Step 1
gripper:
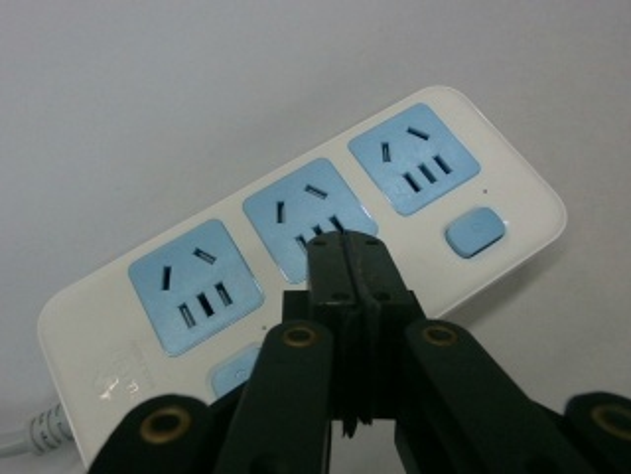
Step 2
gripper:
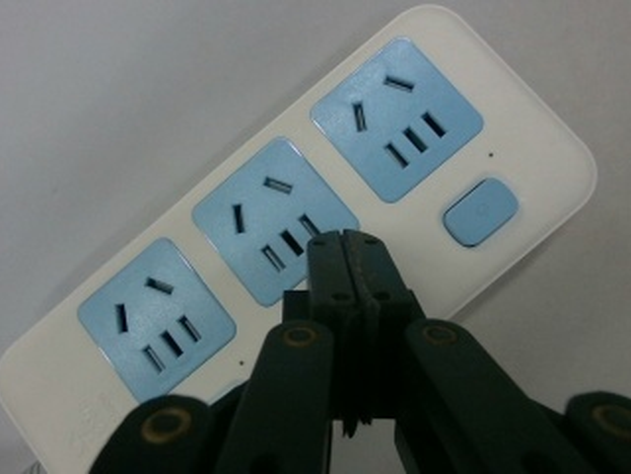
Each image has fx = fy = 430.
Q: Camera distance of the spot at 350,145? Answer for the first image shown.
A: 15.1 cm
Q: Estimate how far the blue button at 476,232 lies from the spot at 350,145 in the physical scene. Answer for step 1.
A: 5.2 cm
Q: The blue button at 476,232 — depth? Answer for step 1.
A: 13.7 cm
